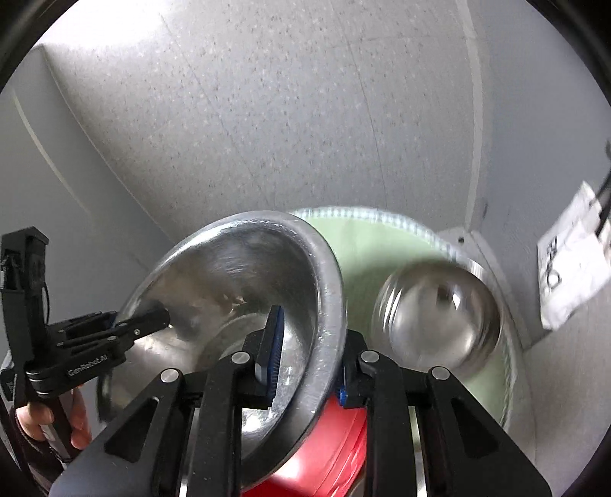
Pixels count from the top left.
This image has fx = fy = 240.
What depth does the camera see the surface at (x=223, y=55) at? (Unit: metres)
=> 0.599 metres
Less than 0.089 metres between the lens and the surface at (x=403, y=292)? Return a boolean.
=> false
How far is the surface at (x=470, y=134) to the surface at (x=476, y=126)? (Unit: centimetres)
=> 5.6 centimetres
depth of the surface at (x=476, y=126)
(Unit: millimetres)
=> 774 millimetres
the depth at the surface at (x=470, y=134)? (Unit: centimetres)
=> 82.0 centimetres
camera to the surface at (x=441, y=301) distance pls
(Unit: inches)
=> 8.0 inches
